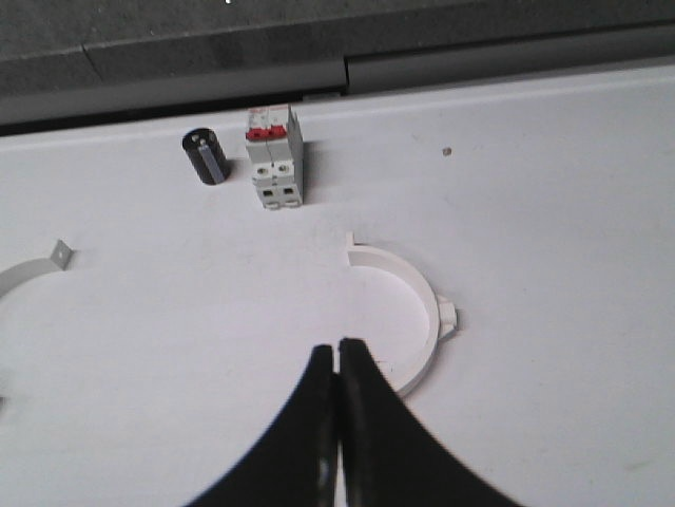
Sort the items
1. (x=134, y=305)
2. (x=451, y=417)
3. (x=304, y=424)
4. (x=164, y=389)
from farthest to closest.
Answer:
(x=134, y=305) → (x=164, y=389) → (x=451, y=417) → (x=304, y=424)

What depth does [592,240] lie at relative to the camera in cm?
39.4

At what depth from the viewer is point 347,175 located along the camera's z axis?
1.526 feet

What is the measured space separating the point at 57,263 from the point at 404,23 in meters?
0.36

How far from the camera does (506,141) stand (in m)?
0.46

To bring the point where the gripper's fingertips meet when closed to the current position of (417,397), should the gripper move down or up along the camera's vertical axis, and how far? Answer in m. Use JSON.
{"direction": "down", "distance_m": 0.071}

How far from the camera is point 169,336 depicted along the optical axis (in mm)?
397

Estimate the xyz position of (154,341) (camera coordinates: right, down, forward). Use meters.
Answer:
(-0.136, 0.076, 0.396)

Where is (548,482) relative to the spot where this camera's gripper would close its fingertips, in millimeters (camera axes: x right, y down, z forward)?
(122, 109, 190)

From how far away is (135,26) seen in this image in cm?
47.8

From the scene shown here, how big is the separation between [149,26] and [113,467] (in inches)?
14.47

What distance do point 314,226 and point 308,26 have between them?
17.4 centimetres

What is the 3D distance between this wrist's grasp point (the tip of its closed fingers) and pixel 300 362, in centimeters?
26.1

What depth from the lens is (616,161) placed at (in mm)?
432

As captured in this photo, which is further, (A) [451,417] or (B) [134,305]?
(B) [134,305]

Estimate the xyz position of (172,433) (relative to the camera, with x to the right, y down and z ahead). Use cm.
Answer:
(-10.9, 13.0, 35.4)

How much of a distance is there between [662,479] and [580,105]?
31.5 cm

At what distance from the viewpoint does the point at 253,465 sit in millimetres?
70

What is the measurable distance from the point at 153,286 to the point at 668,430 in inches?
14.66

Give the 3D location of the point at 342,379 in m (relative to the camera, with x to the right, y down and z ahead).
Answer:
(0.001, 0.025, 0.096)

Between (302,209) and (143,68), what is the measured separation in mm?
203

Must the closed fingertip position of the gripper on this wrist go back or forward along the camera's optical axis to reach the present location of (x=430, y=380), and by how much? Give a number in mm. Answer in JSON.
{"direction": "forward", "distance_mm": 234}

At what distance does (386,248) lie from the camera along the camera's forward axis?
41.5 cm

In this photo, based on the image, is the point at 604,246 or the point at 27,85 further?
the point at 27,85

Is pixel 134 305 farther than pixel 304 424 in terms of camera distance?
Yes

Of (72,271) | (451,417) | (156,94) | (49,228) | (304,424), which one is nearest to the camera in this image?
(304,424)

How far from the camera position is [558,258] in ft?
1.28
